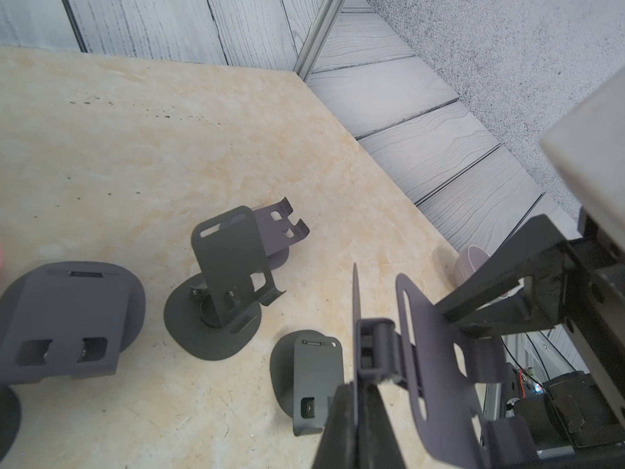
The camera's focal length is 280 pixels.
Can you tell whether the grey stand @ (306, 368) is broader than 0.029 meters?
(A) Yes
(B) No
(A) Yes
